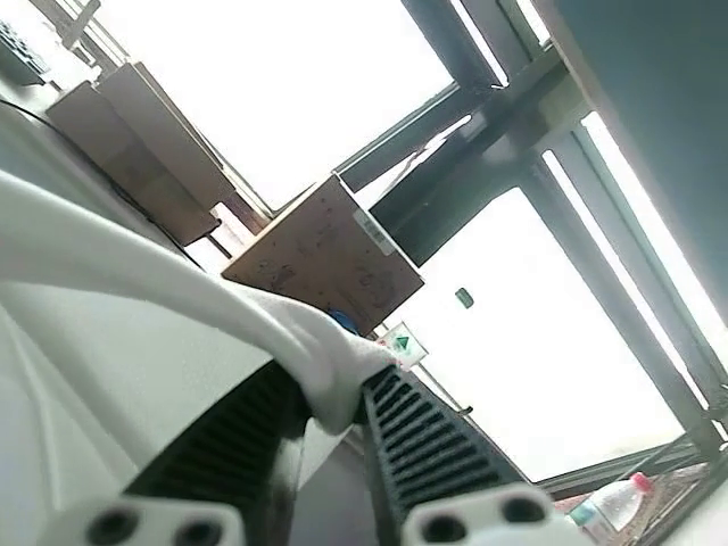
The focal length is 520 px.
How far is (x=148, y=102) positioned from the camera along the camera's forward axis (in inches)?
24.06

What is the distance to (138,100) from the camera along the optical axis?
608 millimetres

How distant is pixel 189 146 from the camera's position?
0.64 meters

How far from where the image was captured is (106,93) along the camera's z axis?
23.48 inches

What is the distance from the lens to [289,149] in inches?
49.96

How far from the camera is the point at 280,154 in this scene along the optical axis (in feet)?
4.17
